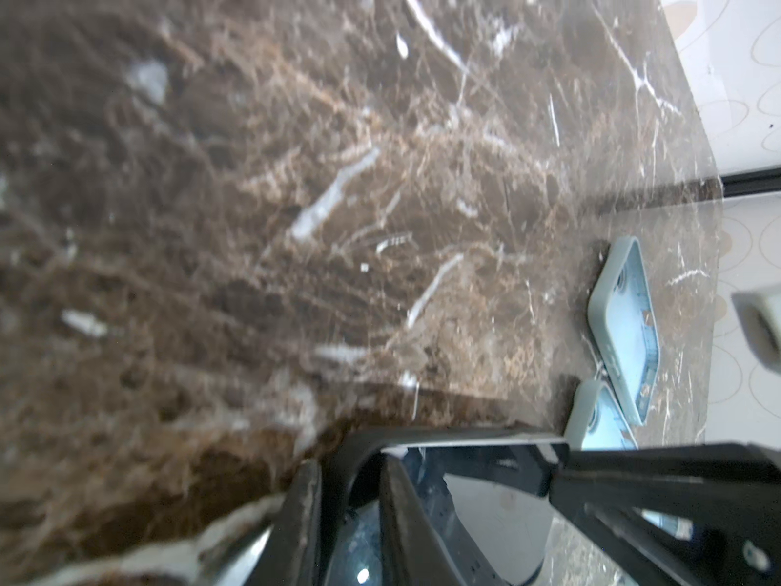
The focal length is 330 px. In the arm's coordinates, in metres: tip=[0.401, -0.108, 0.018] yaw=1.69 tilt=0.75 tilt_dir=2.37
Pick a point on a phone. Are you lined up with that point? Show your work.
Phone: at (492, 487)
Where the gripper would land, going straight down: (346, 482)
Error right in the image ≈ 0.081 m
Error up in the image ≈ -0.031 m
Image right, in the arm's axes = (cos(yaw), sin(yaw)) = (cos(1.69), sin(1.69)) = (-0.119, 0.993)
Image up, in the arm's axes = (-sin(yaw), cos(yaw)) = (-0.993, -0.119)
Move = error right * image right + error up * image up = 0.081 * (-0.119, 0.993) + (-0.031) * (-0.993, -0.119) = (0.021, 0.084) m
Goal = tip + move = (0.401, -0.108) + (0.021, 0.084) = (0.422, -0.024) m
Length of the move = sqrt(0.021^2 + 0.084^2) = 0.087 m
Lined up (within 0.02 m)? 0.087 >= 0.02, so no
